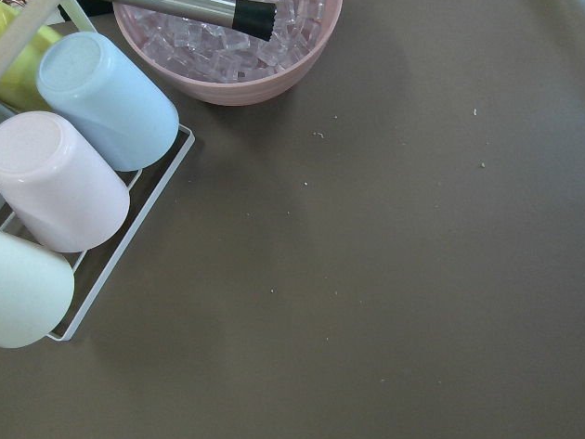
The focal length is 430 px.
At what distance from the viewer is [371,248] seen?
1.365 ft

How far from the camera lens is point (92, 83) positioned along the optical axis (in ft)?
0.91

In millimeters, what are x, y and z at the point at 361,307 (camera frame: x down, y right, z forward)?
(82, 64, 401)

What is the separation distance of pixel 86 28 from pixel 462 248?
1.217 ft

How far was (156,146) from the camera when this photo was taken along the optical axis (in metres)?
0.33

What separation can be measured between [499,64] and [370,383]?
1.191 ft

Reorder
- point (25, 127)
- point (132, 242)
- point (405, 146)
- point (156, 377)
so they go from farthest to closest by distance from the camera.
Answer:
point (405, 146) > point (132, 242) > point (156, 377) > point (25, 127)

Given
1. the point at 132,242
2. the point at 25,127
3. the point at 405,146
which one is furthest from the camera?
the point at 405,146

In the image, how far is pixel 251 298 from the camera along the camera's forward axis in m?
0.40

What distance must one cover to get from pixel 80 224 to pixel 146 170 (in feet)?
0.46

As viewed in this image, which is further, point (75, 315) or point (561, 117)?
point (561, 117)

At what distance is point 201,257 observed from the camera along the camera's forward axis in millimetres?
411

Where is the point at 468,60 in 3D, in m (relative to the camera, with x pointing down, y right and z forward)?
(-0.173, 0.192, 0.472)

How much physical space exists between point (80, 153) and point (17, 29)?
0.09m

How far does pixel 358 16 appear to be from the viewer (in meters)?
0.48

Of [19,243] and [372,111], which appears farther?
[372,111]

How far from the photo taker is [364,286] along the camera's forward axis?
40.7cm

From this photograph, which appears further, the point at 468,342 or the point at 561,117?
the point at 561,117

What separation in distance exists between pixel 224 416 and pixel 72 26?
43.2 centimetres

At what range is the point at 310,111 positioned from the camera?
1.485 ft

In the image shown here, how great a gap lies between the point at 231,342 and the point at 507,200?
0.992ft

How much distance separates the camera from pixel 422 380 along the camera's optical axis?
1.266 ft

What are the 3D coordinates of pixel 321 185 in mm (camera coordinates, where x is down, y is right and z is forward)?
(-34, 29, 432)
